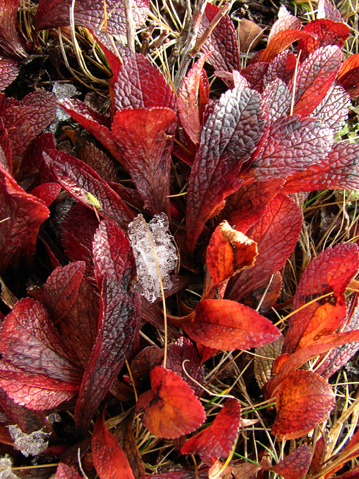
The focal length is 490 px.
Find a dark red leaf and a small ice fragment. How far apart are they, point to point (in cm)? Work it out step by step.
Dark red leaf: pixel (110, 319), depth ≈ 10.2 cm
Small ice fragment: pixel (148, 255), depth ≈ 11.8 cm
Offset in the image plane ≈ 1.4 cm
Depth offset = 11.8 - 10.2 = 1.6 cm
Distance = sqrt(offset in the image plane^2 + depth offset^2) = sqrt(1.4^2 + 1.6^2) = 2.1 cm
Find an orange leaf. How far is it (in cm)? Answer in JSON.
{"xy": [230, 325], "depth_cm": 10.1}
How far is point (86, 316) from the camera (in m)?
0.112
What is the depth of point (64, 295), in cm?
10.7
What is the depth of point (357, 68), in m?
0.136
